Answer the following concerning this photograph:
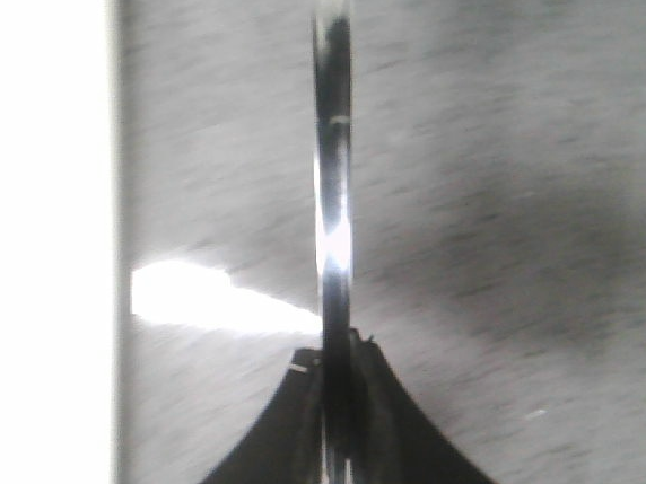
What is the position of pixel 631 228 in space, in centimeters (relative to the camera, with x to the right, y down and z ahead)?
(10.7, -0.5, 19.3)

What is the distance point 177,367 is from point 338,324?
122mm

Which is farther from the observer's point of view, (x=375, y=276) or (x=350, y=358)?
(x=375, y=276)

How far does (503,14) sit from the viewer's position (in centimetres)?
18.6

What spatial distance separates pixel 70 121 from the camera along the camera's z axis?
194 millimetres

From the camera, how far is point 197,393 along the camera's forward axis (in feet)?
0.676

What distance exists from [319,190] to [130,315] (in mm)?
136

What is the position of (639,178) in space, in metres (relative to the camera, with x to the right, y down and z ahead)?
(0.108, -0.022, 0.191)

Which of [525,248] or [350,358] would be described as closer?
[350,358]

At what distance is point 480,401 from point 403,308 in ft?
0.144

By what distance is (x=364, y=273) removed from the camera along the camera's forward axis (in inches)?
7.81

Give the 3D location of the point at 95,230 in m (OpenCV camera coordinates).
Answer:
(-0.080, -0.004, 0.198)

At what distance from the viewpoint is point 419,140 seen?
0.630 feet

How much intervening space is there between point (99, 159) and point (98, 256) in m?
0.034

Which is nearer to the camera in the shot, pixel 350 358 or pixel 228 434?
pixel 350 358

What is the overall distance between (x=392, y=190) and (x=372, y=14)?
0.195ft

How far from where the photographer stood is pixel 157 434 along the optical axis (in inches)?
8.22

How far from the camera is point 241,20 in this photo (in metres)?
0.189

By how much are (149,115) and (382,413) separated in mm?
147

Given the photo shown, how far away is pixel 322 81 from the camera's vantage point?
0.084m

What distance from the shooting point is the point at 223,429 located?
208mm
